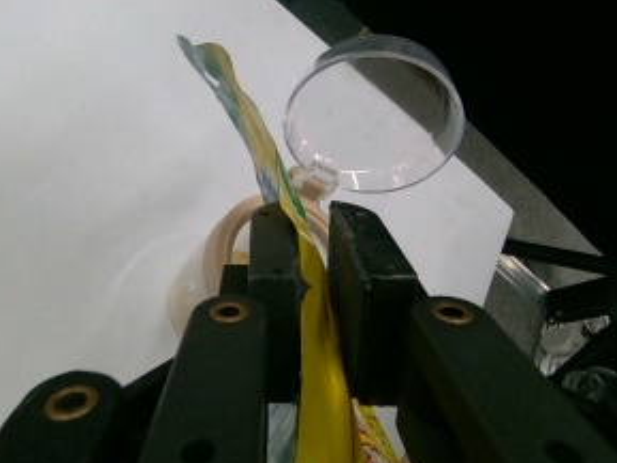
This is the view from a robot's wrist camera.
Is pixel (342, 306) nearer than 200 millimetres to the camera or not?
yes
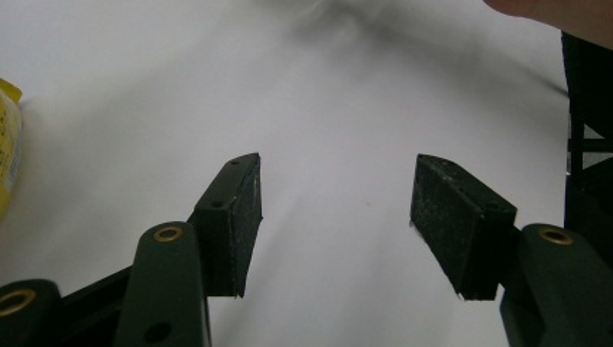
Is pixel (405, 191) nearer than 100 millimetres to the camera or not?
no
